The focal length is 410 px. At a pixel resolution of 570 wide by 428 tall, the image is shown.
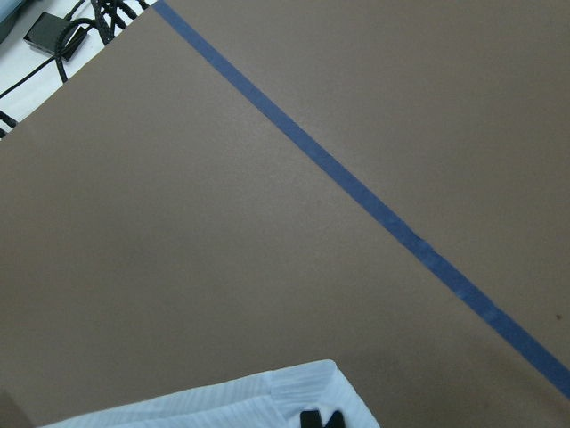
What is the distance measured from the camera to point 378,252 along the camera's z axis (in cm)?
22.8

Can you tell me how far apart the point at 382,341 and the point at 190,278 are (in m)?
0.12

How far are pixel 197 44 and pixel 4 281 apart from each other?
0.21m

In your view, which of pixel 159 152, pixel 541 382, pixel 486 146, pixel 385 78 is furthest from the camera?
pixel 159 152

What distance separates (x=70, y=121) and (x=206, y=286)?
17.5cm

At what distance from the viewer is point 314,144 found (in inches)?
10.18

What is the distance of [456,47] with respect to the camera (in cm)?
25.7

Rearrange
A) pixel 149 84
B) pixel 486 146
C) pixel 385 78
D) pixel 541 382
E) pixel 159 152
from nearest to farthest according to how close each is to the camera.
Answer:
pixel 541 382, pixel 486 146, pixel 385 78, pixel 159 152, pixel 149 84

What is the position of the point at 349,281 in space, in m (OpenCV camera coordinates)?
(0.035, 0.038, 0.227)

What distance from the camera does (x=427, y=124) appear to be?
0.806ft

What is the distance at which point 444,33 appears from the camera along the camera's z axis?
0.860 ft

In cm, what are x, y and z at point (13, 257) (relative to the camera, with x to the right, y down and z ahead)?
(-18.8, 3.1, 28.4)

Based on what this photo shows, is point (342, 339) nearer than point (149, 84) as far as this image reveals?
Yes

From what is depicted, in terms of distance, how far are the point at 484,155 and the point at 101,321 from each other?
24.6 centimetres

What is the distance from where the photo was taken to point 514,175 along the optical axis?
225 millimetres

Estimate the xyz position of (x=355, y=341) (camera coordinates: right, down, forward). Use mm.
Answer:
(37, 67, 216)

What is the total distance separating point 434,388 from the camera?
7.95 inches

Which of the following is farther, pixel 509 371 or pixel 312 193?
pixel 312 193

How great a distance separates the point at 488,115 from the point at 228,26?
19.2cm

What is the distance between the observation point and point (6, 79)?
1.630 ft

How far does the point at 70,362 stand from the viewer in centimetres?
24.9

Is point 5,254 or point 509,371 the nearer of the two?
point 509,371

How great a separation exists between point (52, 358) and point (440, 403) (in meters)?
0.23
